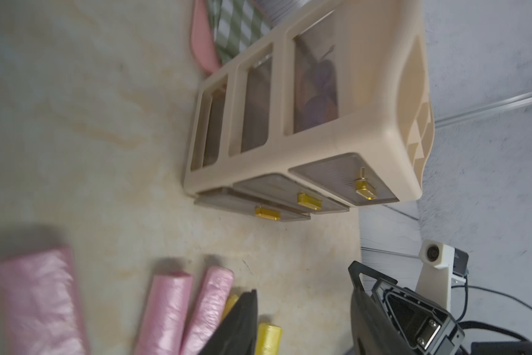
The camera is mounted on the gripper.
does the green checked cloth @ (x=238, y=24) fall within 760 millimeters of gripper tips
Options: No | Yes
Yes
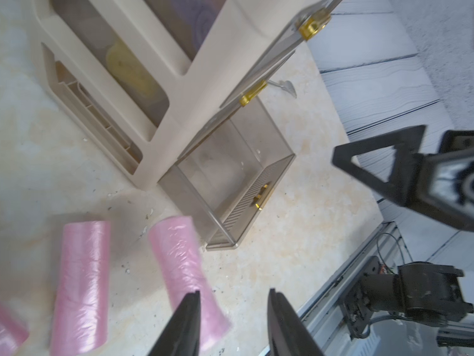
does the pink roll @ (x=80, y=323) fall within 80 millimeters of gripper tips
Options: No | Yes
No
